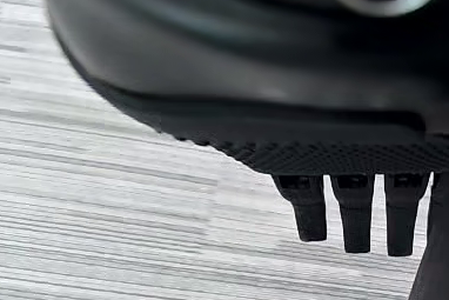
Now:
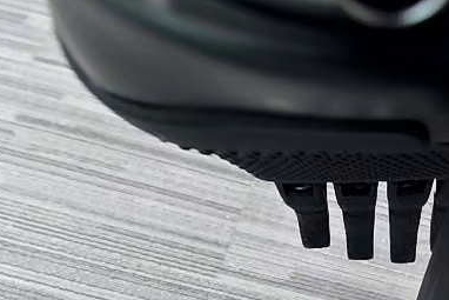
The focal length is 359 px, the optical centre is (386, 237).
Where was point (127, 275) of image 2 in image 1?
[105, 261]
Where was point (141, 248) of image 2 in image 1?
[116, 231]
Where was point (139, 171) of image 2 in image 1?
[102, 150]
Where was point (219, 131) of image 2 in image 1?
on the gripper
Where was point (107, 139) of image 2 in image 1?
[63, 120]
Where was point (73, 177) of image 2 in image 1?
[32, 164]
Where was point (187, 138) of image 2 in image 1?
on the gripper
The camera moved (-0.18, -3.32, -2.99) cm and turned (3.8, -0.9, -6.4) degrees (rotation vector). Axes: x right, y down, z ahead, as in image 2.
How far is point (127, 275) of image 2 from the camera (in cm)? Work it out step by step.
Match in image 1: (105, 261)
Lens distortion: small
With the camera's turn undone = (105, 261) rotated by (-3.8, 0.9, 6.4) degrees = (111, 254)
Parallax in y = 254 - 275 = -21 px
Pixels from centre = 254 - 237 = 17 px
Depth = (focal length * move down - pixels from centre * move ahead) / parallax = (359 * (-3.32) - 17 * (-2.99)) / (-21) = (-1191.88 - (-50.83)) / (-21) = -1141.05 / (-21) = 54.3 cm
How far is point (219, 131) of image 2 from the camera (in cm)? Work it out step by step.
Match in image 1: it moves with the camera, so can't triangulate
Estimated depth ≈ 6.2 cm
